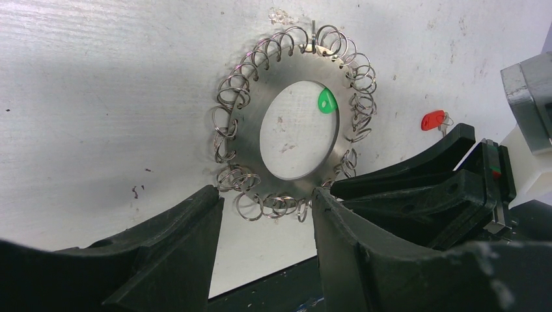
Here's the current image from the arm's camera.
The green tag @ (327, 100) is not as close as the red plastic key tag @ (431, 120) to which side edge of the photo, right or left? right
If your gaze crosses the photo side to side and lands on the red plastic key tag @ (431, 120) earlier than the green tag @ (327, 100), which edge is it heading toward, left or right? left
